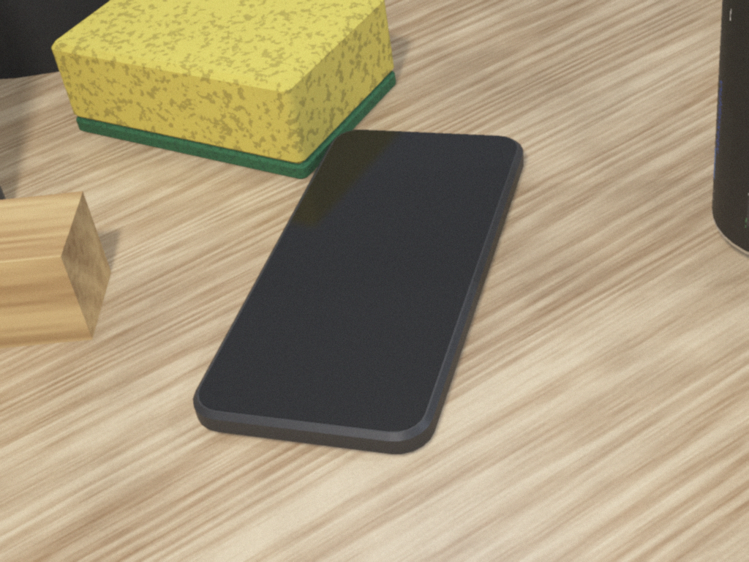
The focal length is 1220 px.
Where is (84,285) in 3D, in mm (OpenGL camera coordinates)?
(-88, -1, -371)

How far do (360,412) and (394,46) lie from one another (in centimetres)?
21.2

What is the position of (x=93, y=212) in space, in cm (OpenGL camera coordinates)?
(-9.9, 2.4, -42.7)

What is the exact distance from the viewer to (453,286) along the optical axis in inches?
14.03

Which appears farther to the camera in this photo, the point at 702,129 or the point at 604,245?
the point at 702,129

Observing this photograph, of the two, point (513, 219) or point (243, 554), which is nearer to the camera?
point (243, 554)

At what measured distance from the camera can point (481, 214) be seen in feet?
1.25

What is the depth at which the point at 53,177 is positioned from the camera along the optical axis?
0.45 meters

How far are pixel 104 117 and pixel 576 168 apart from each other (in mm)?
177

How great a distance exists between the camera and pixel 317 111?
1.375ft

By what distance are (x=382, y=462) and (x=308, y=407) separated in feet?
0.08

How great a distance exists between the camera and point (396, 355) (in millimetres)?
337

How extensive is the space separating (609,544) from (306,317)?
11.3cm

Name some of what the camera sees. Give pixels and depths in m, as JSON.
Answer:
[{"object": "phone", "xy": [366, 294], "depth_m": 0.359}]

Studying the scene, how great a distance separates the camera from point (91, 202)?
43.2 centimetres

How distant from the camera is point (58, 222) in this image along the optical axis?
0.37 metres

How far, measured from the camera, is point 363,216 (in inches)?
15.31

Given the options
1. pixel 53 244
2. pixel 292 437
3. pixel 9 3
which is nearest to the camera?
pixel 292 437
